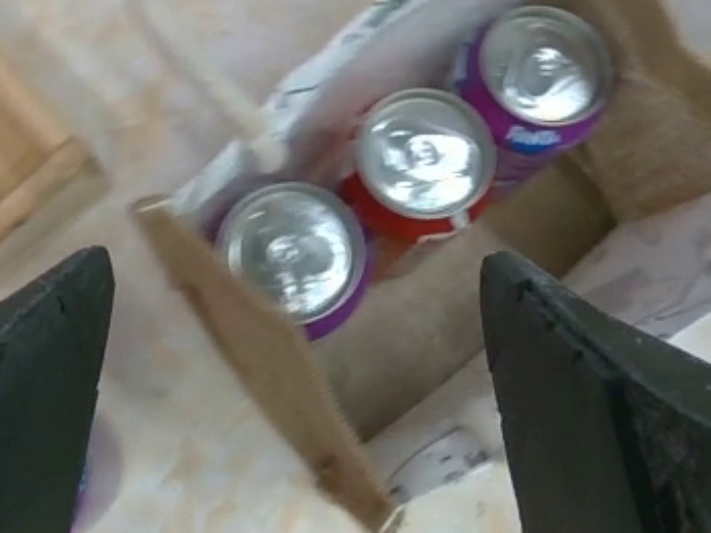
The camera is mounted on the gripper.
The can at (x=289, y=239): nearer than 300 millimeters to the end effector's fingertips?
yes
